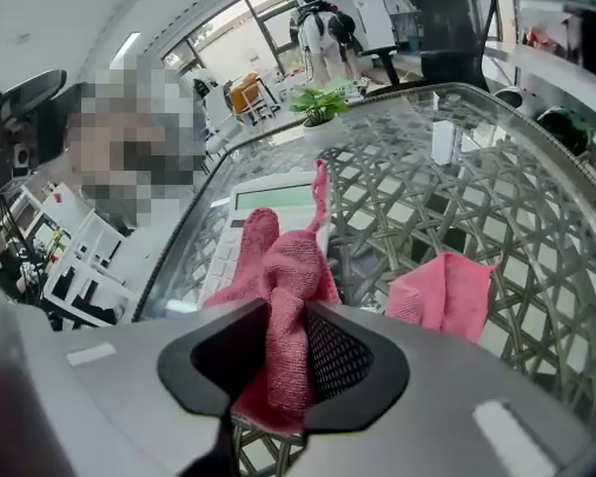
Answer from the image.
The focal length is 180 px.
Please compare the pink cloth located at (284, 279) and the calculator located at (289, 197) and say which is nearer to the camera.
The pink cloth
Please compare pixel (271, 58) and pixel (369, 234) and say which is nearer to the camera.
Pixel (369, 234)
Please compare pixel (296, 224) and pixel (139, 245) and say which is nearer to the camera.
Pixel (296, 224)
Please compare pixel (233, 54) and pixel (213, 267) and say which is nearer to the camera.
Pixel (213, 267)
